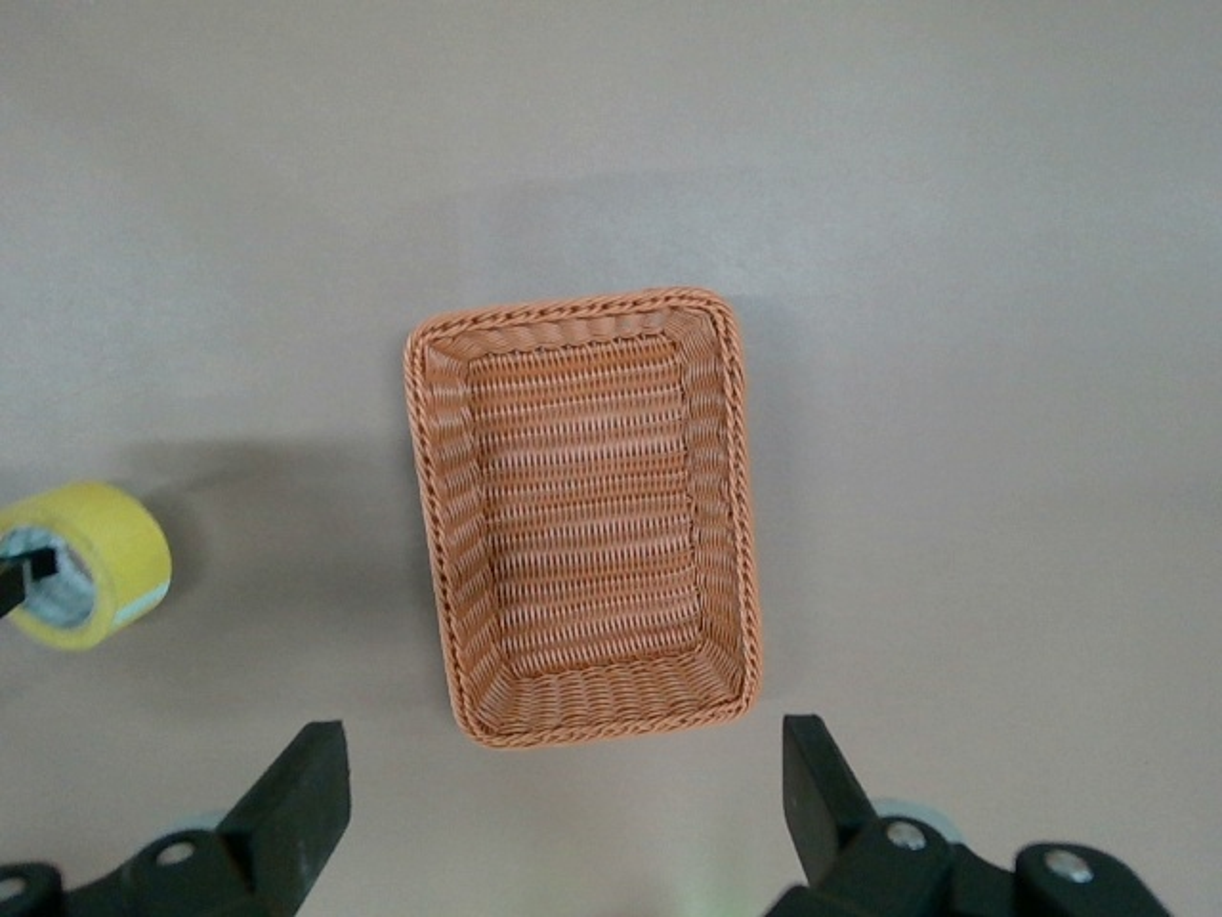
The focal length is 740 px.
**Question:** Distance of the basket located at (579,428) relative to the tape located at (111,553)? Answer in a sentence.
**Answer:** The estimated distance from the basket located at (579,428) to the tape located at (111,553) is 34.4 cm.

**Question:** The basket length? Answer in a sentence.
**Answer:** The true length of the basket, not its pixel size, is 33.9 cm.

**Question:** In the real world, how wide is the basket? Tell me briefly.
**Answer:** The basket is roughly 24.1 cm across.

